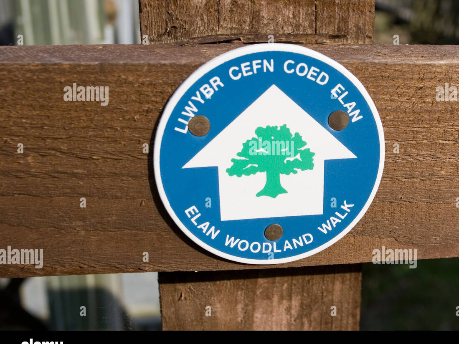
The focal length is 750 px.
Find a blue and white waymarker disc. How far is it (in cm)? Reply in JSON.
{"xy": [269, 154], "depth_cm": 29.2}
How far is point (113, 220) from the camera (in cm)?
29.7
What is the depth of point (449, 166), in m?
0.311
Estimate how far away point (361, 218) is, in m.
0.310
